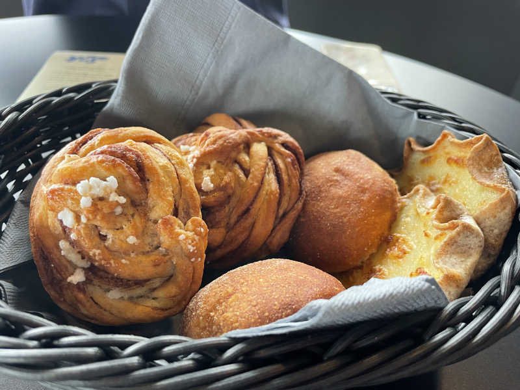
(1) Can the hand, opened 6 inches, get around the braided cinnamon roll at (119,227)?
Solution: yes
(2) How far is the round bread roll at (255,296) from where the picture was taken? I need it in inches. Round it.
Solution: approximately 13 inches
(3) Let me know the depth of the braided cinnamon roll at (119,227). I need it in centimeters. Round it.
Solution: approximately 35 centimeters
